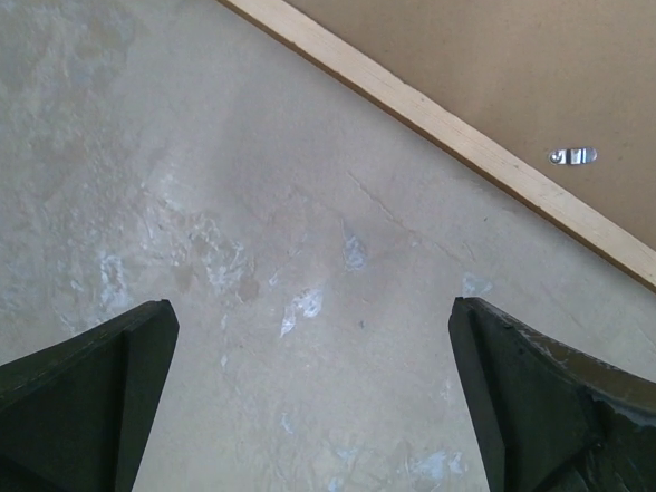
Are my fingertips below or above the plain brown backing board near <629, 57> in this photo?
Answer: Below.
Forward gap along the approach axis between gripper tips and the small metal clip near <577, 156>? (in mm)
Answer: 121 mm.
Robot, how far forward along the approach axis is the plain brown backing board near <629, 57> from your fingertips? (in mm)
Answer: 154 mm.
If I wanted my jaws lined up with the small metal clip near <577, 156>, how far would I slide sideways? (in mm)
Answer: 137 mm to the right.
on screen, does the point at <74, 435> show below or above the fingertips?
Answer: Below.
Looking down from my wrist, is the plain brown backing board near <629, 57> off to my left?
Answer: No.
